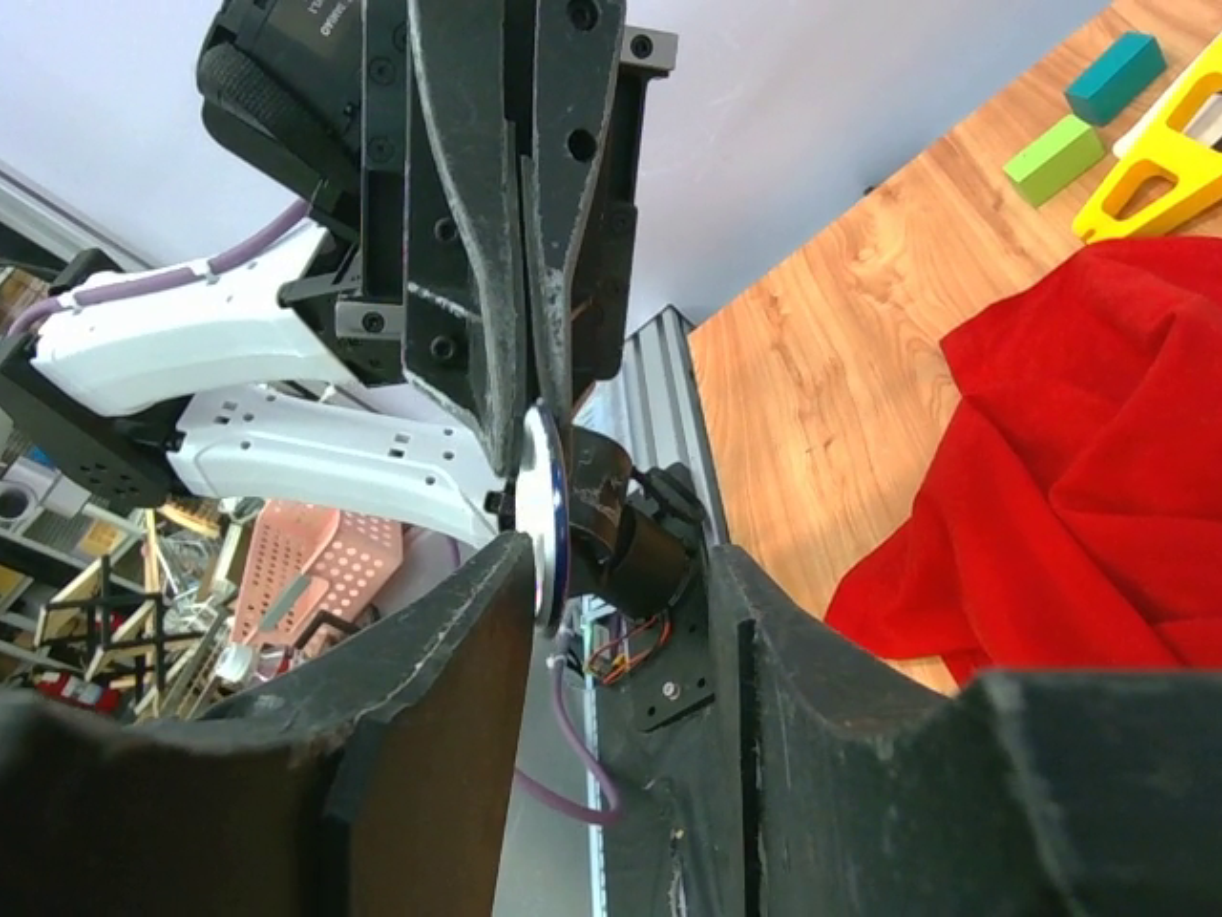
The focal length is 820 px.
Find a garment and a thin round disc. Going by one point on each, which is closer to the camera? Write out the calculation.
Garment: pixel (1158, 524), depth ≈ 31.9 cm
Thin round disc: pixel (539, 486), depth ≈ 14.3 cm
Depths: 14.3 < 31.9
Answer: thin round disc
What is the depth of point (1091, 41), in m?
0.567
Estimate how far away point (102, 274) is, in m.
0.430
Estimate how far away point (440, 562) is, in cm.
81.8
